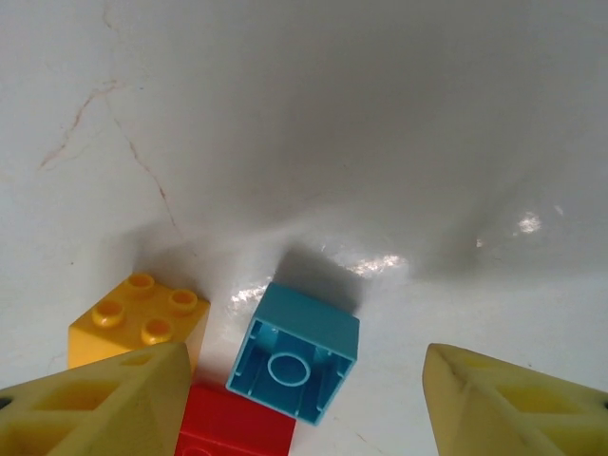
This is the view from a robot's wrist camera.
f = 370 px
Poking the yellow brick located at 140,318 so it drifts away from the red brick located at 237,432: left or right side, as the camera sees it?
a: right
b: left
a
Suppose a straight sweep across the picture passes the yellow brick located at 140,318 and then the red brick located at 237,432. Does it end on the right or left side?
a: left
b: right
b
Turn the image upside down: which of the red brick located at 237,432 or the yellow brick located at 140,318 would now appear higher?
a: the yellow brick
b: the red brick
b
